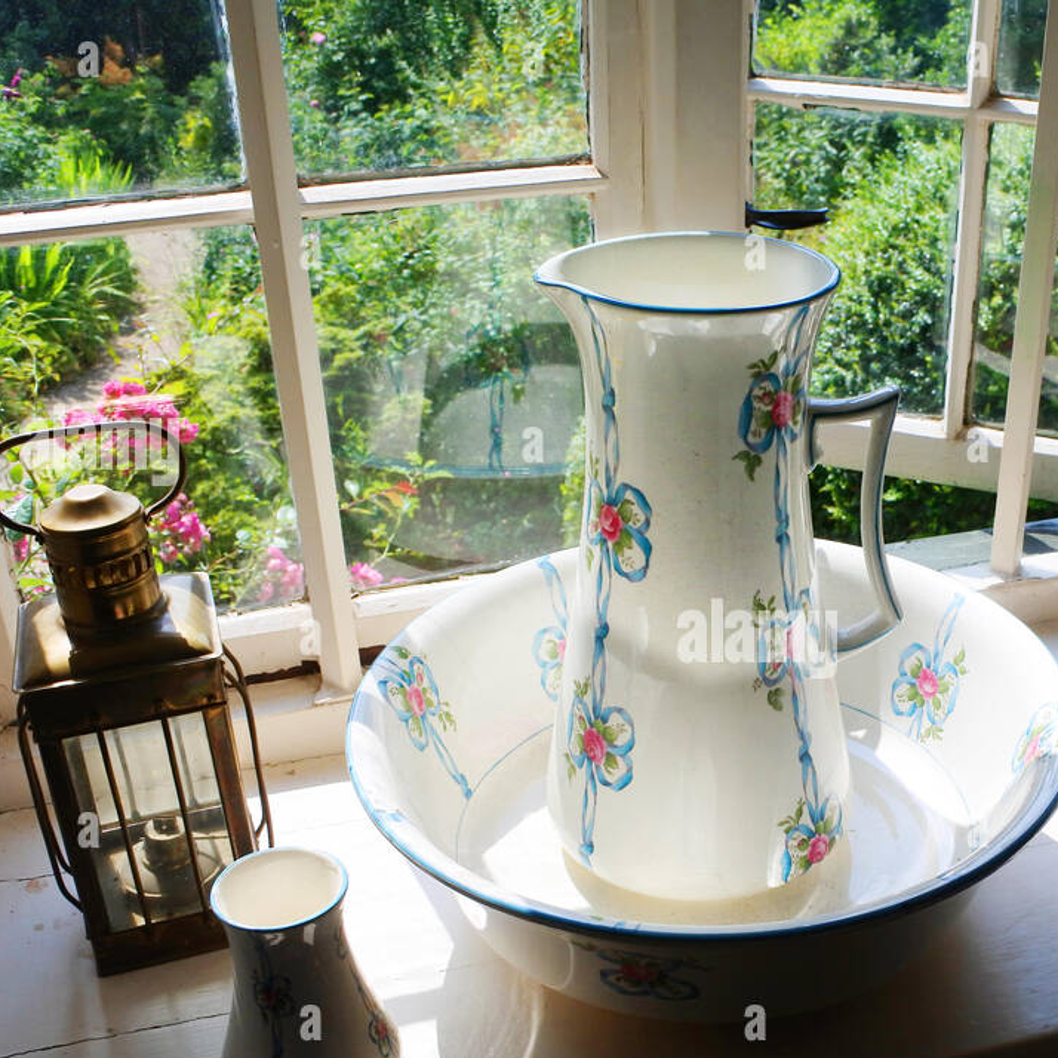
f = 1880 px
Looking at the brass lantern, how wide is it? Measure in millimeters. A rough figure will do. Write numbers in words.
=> One hundred eight millimetres
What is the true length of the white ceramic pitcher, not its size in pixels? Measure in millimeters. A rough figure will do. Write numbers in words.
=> Two hundred ninety-seven millimetres
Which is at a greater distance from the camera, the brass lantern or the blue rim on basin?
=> The blue rim on basin
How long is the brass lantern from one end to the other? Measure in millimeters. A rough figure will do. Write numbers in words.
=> Two hundred fifty-four millimetres
